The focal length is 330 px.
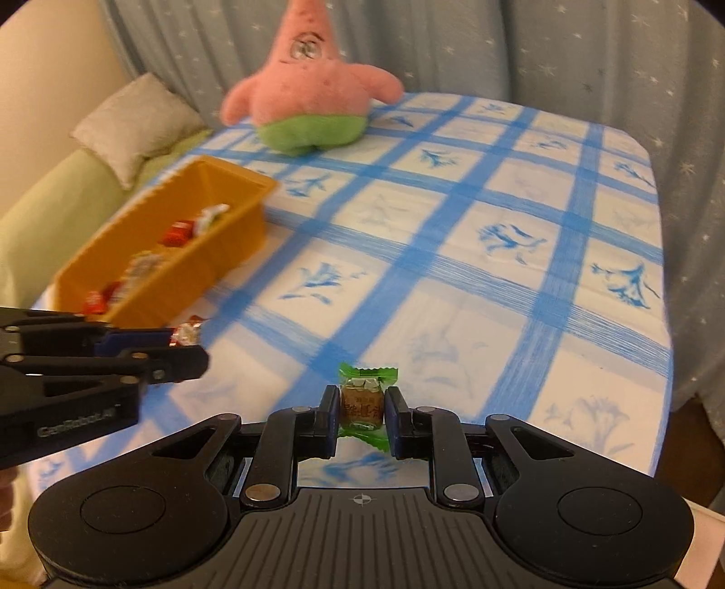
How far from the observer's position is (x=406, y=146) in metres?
0.404

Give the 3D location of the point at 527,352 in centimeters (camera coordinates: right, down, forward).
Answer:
(10.8, 2.5, 20.3)

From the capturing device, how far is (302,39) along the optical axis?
1.095ft

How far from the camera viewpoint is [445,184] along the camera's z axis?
33.2cm

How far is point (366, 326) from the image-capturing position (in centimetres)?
24.3

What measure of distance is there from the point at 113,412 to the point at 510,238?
0.294 meters

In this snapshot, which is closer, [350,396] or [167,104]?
[350,396]

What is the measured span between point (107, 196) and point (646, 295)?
59.56 inches

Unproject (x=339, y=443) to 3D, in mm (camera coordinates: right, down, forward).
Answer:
(-14, 78, 194)

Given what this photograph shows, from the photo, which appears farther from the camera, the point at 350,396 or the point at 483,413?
the point at 483,413

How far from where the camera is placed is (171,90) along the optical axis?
1.015 metres

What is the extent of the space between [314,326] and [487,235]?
16.5cm

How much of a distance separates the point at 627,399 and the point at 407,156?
352mm

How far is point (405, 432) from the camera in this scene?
3.75 inches

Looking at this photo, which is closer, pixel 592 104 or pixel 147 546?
pixel 147 546

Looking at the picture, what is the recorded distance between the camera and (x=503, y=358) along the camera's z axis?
0.205m

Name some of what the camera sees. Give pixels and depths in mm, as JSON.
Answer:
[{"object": "green candy", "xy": [363, 401], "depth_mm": 138}]

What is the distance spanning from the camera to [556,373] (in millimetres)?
189
